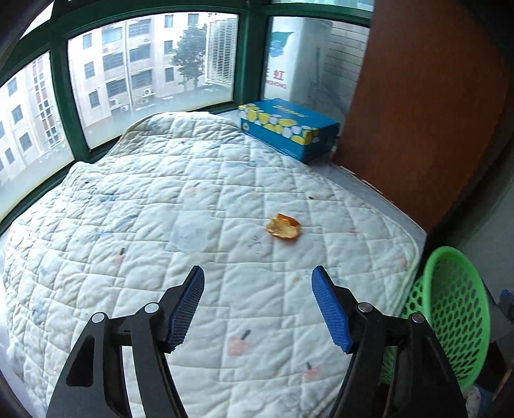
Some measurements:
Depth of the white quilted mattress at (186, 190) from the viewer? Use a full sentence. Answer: The distance from the camera to the white quilted mattress at (186, 190) is 34.5 centimetres.
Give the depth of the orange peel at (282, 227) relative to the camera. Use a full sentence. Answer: Relative to the camera, the orange peel at (282, 227) sits at a depth of 29.1 centimetres.
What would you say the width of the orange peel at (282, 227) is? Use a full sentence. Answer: The estimated width of the orange peel at (282, 227) is 3.3 centimetres.
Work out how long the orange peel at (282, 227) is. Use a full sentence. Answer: Taking its longest dimension, the orange peel at (282, 227) measures about 4.8 centimetres.
